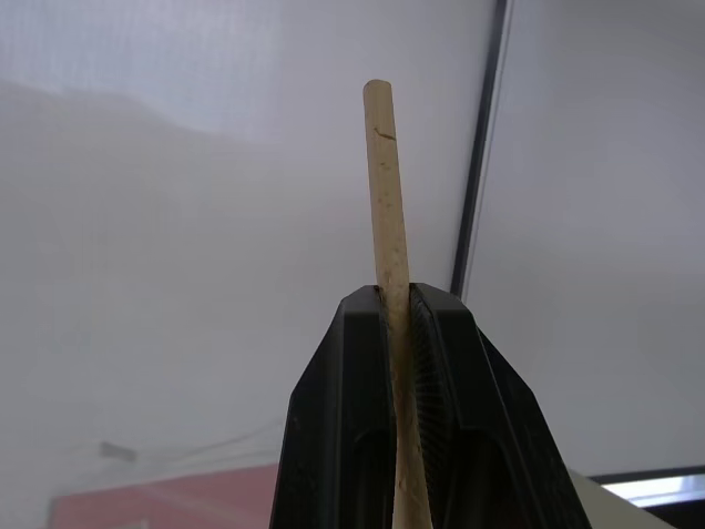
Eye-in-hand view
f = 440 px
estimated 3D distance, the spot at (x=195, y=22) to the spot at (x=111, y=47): 9.6 centimeters
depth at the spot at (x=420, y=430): 7.6 centimeters
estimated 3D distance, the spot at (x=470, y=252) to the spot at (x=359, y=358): 65.5 centimeters
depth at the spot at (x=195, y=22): 50.1 centimeters
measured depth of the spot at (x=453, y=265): 69.5 centimeters
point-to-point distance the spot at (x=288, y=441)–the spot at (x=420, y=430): 2.6 centimeters
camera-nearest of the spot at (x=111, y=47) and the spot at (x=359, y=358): The spot at (x=359, y=358)
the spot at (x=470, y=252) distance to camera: 69.5 centimeters
